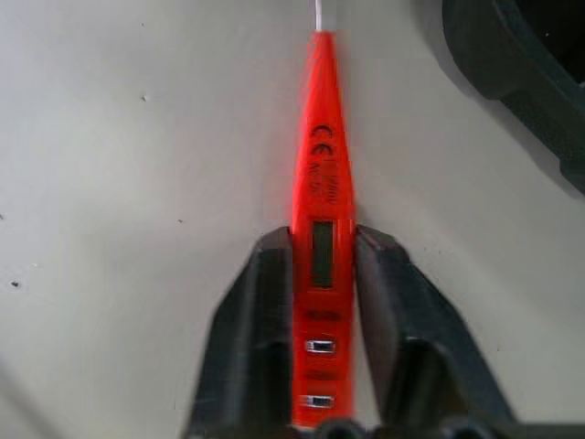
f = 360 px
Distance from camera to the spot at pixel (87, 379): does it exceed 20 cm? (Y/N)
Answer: N
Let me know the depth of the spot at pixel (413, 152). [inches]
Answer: 4.0 in
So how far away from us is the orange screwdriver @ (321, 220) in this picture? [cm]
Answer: 9.1 cm
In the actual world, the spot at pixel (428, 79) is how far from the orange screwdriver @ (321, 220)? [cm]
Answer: 4.9 cm
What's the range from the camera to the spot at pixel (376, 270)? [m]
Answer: 0.077 m
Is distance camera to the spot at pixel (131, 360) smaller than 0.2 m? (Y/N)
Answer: Y
